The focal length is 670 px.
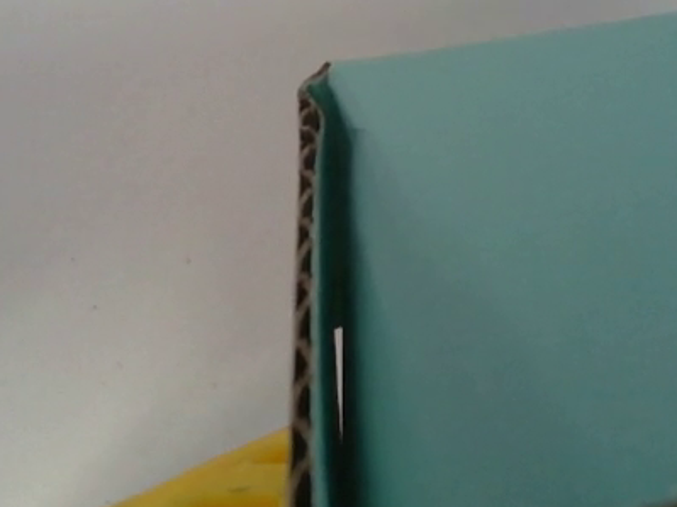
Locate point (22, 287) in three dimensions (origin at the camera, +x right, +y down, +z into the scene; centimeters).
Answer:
(-8.1, 0.9, 17.0)

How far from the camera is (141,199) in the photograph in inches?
6.64

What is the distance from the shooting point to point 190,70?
166 millimetres

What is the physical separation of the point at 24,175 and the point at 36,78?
0.081 ft

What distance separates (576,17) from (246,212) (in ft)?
0.323

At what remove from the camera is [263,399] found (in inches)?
6.84

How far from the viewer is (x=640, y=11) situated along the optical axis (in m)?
0.167

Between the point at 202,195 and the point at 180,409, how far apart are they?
0.055 meters

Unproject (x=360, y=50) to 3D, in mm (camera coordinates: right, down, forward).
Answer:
(6, -52, 167)

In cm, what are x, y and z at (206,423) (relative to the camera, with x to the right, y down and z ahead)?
(-3.4, 4.3, 17.4)

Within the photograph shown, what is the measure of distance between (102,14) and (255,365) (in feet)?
0.320

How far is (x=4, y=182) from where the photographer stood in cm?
16.8

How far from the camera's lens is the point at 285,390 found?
17.3cm

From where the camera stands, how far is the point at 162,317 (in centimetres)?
17.1

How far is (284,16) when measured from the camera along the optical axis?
0.166m

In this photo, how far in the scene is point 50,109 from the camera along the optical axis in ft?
0.545

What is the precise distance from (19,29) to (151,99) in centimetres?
3.8

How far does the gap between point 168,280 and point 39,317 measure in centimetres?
3.4
